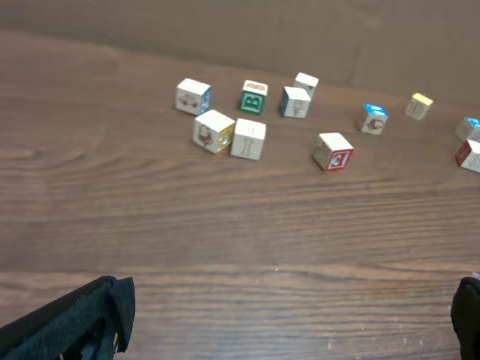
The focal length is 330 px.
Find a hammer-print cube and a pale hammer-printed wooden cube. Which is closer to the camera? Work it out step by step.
Hammer-print cube: at (193, 90), depth ≈ 36.8 cm
Pale hammer-printed wooden cube: at (213, 124), depth ≈ 32.8 cm
Depths: 32.8 < 36.8
Closer: pale hammer-printed wooden cube
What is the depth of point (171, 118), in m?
0.372
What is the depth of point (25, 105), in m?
0.326
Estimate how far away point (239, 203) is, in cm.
29.4
